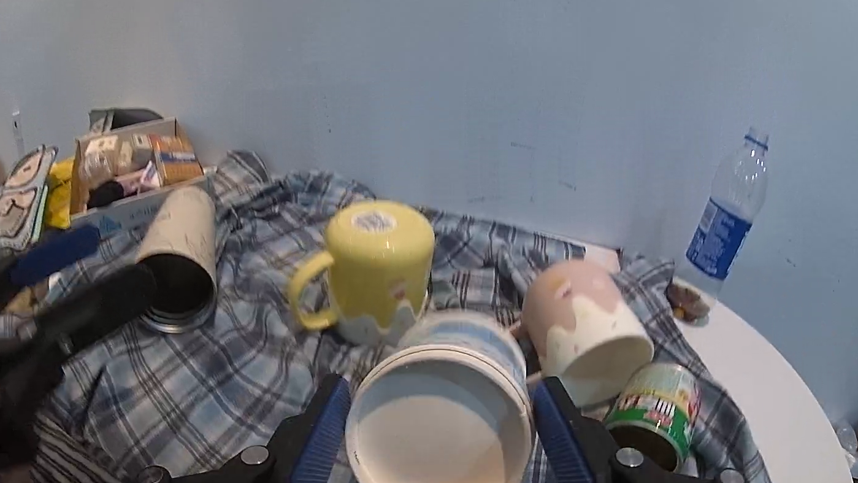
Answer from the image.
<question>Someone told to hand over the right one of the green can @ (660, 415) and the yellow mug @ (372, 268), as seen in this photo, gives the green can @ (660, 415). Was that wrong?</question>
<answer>no</answer>
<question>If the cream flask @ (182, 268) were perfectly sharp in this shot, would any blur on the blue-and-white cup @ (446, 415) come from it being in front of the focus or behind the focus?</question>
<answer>in front of the focus</answer>
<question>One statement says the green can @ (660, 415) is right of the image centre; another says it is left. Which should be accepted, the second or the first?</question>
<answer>the first</answer>
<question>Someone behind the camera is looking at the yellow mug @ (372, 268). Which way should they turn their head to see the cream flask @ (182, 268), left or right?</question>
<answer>left</answer>
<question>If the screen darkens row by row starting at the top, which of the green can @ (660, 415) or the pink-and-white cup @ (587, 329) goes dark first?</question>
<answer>the pink-and-white cup</answer>
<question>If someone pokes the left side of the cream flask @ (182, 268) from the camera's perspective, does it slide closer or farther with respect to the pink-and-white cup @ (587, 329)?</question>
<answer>closer</answer>
